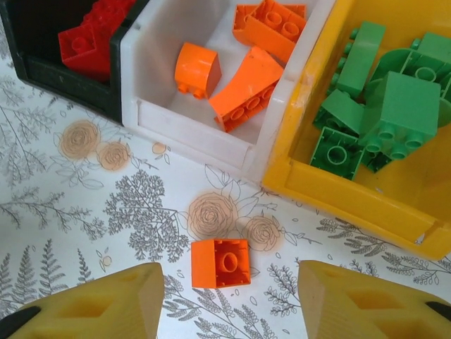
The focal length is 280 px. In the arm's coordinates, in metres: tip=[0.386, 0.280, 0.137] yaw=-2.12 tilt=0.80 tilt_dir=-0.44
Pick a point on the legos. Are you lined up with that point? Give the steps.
Legos: at (220, 263)
Spot straight below the gripper: (248, 273)
Offset right in the picture ≈ -0.017 m
Offset up in the picture ≈ 0.007 m
Picture right, in the arm's axes = (cos(yaw), sin(yaw)) = (cos(-2.12), sin(-2.12)) = (-0.522, -0.853)
Picture up, in the arm's axes = (-sin(yaw), cos(yaw)) = (0.853, -0.522)
Move = offset right × picture right + offset up × picture up = -0.017 × (-0.522, -0.853) + 0.007 × (0.853, -0.522) = (0.015, 0.011) m
Target = tip + move = (0.386, 0.280) + (0.015, 0.011) = (0.401, 0.291) m
Length of the move = √(0.015² + 0.011²) = 0.019 m
Lined up (within 0.02 m)? 0.019 < 0.02, so yes
